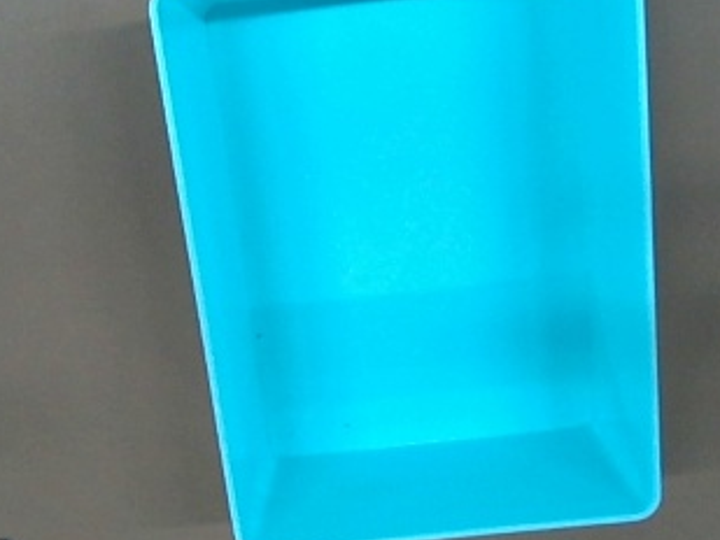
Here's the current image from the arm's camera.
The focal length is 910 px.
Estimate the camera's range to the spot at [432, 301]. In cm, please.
57.0 cm

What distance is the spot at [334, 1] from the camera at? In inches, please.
20.4 in

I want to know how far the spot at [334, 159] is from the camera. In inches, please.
21.5 in

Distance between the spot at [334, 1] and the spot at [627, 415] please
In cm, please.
29.4 cm

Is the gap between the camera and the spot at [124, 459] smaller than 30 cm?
No

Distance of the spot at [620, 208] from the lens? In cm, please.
48.3 cm

